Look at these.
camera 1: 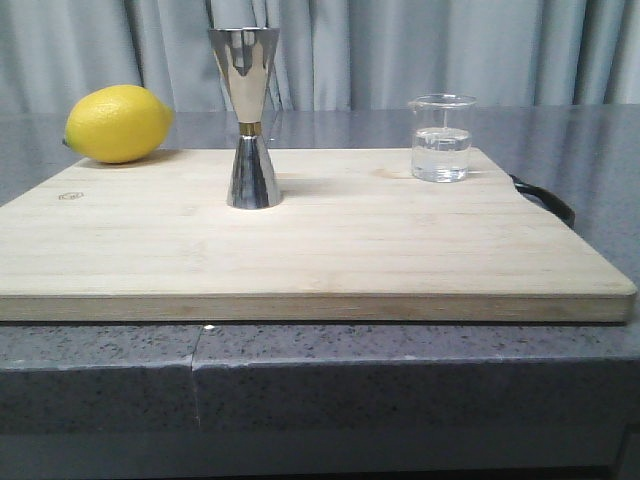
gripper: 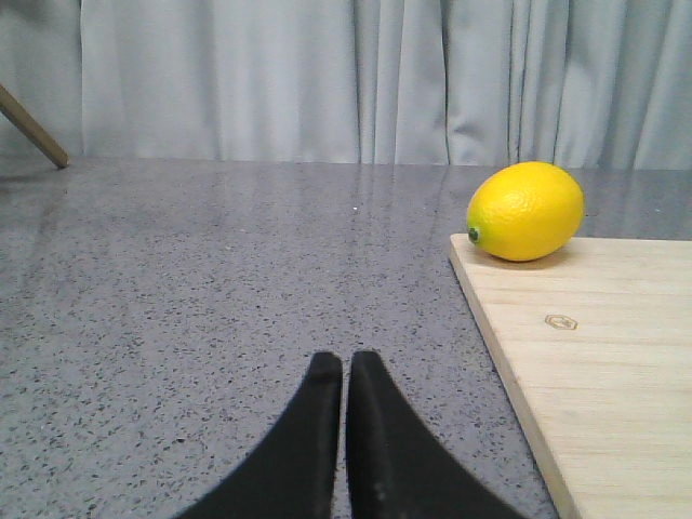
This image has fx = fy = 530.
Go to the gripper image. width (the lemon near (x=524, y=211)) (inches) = 3.1
